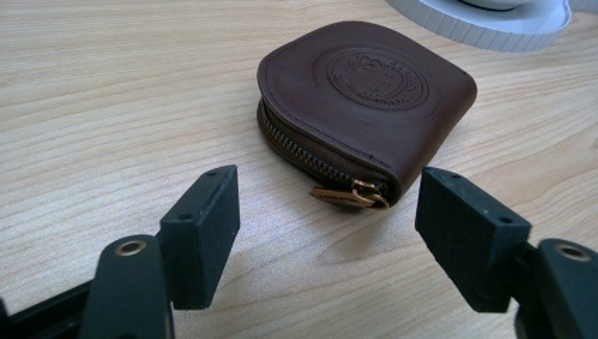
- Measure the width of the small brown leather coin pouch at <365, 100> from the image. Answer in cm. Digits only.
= 8.5
